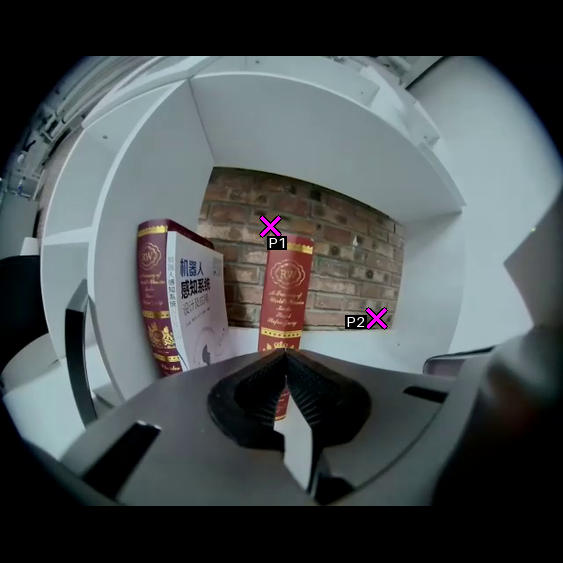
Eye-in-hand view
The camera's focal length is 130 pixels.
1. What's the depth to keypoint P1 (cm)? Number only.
38.9
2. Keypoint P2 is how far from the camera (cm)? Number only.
49.9
